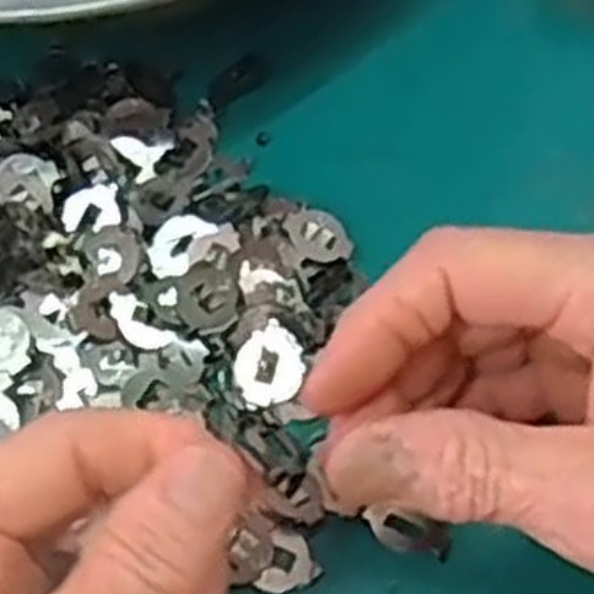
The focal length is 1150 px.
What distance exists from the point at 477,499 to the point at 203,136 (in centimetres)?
15.5

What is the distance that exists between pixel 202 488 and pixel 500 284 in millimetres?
72

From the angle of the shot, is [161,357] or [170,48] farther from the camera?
[170,48]

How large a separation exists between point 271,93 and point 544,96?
8.3 cm

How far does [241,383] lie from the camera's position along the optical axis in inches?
12.08

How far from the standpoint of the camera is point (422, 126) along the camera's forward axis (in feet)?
1.135

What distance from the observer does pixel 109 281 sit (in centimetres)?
31.4

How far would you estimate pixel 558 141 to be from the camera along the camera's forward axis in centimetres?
33.7

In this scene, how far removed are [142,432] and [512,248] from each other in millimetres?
85

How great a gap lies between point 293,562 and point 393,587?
25 mm

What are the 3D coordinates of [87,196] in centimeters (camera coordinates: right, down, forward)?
(-6.0, -2.9, 32.8)

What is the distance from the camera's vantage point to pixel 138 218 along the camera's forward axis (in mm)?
328

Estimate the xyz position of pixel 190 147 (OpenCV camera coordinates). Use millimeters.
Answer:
(-32, -45, 342)

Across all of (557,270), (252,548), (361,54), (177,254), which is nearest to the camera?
(557,270)

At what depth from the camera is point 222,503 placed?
22.7 cm

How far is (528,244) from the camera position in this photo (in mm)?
231

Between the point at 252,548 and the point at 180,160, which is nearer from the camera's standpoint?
the point at 252,548

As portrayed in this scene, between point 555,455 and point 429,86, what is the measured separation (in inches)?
6.20

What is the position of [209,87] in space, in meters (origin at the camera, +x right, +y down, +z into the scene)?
(-0.027, -0.065, 0.354)

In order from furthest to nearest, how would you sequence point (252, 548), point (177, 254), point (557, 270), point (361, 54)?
1. point (361, 54)
2. point (177, 254)
3. point (252, 548)
4. point (557, 270)

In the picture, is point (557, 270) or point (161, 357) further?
point (161, 357)

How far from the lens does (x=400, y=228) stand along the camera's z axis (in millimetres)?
327

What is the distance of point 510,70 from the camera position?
1.143 ft
